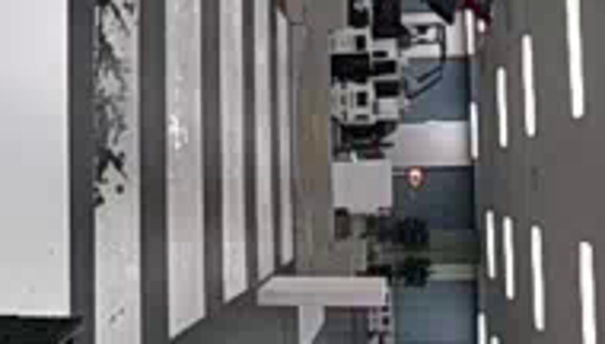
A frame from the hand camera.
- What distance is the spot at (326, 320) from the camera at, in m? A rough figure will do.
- 9.03 m
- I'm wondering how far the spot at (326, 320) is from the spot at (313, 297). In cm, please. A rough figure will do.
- 413 cm
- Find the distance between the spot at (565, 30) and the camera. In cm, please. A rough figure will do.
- 660 cm
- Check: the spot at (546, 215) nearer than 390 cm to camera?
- no
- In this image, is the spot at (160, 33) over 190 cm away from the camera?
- yes
